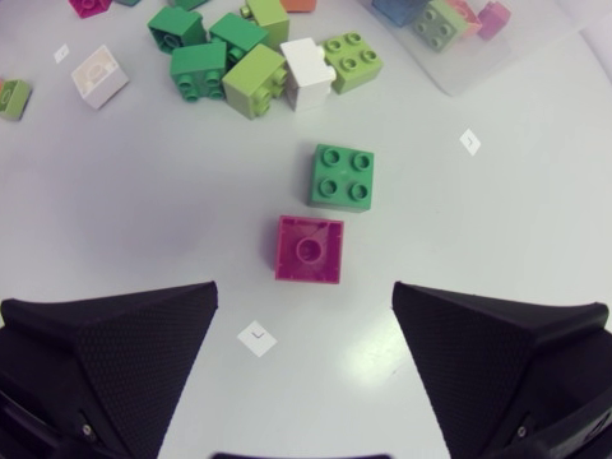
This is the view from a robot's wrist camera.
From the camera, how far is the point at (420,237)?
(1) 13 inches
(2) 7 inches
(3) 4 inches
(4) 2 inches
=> (2) 7 inches
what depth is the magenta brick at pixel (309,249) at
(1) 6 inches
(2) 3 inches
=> (1) 6 inches
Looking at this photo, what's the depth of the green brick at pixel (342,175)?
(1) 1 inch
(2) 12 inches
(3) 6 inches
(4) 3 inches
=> (3) 6 inches
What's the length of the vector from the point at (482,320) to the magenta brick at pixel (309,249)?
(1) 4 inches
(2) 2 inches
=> (1) 4 inches
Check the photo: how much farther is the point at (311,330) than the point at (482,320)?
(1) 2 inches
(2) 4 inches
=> (2) 4 inches
